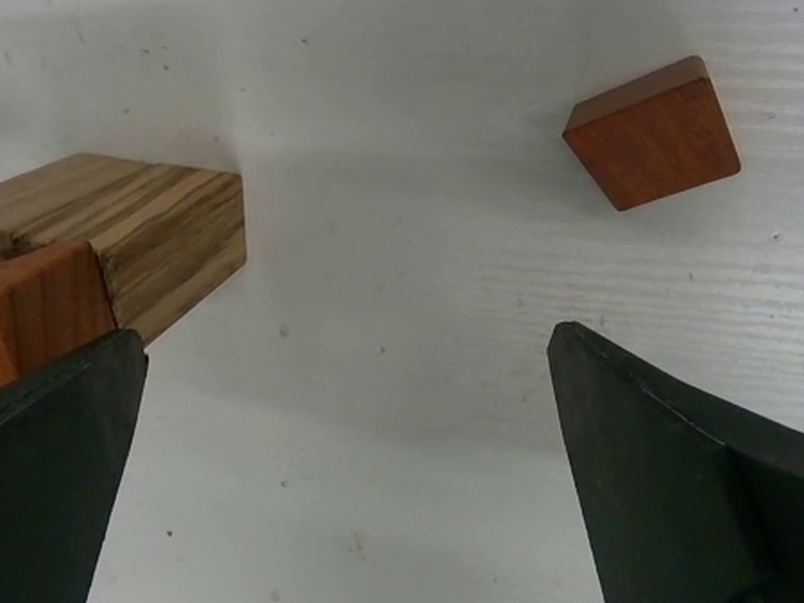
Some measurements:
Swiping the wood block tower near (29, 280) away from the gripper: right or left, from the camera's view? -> Left
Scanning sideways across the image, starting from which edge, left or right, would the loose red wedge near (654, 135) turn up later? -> Left
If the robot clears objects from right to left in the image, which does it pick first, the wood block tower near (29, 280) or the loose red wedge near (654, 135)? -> The loose red wedge
